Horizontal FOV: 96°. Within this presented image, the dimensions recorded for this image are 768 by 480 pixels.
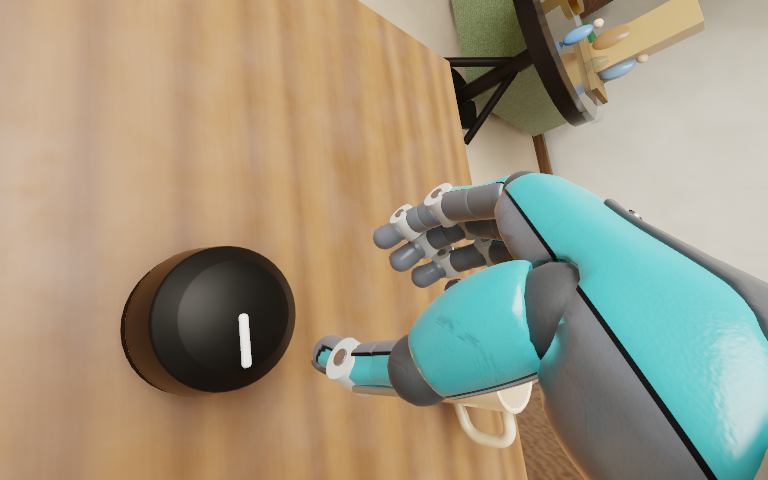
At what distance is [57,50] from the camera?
200 mm

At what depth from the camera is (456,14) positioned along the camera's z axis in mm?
2497

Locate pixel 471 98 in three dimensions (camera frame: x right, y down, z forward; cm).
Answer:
(57.5, -93.0, 229.1)

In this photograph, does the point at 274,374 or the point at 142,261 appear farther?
the point at 274,374

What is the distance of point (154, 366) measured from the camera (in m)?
0.173

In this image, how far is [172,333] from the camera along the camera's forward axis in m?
0.168

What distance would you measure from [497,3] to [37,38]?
2.694m

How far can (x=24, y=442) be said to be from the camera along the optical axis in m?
0.160

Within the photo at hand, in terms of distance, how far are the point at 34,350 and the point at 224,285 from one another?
91 mm

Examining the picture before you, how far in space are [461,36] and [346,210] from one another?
262.3 centimetres

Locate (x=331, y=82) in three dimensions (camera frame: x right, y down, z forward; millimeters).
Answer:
(-53, -159, 353)

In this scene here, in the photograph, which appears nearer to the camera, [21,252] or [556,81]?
[21,252]

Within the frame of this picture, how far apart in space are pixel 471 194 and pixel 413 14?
8.297ft

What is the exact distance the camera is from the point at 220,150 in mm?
255

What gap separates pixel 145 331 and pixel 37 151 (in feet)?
0.375

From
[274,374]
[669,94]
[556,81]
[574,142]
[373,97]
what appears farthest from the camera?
[574,142]

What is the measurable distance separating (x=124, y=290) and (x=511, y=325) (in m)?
0.221

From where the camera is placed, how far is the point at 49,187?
0.185 m

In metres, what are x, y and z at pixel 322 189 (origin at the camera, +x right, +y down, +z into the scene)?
(-0.056, -0.046, 0.315)

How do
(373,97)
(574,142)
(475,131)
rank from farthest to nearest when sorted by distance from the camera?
(574,142) → (475,131) → (373,97)

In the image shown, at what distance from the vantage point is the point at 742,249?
2.372 m

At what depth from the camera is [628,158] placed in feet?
9.301

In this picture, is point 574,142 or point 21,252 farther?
point 574,142
